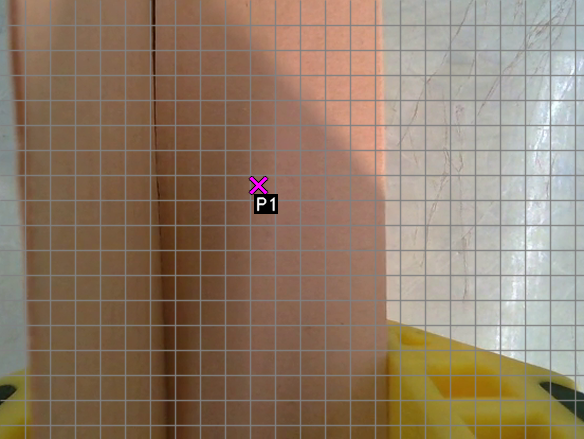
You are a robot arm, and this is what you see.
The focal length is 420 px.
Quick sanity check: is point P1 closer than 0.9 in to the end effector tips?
No.
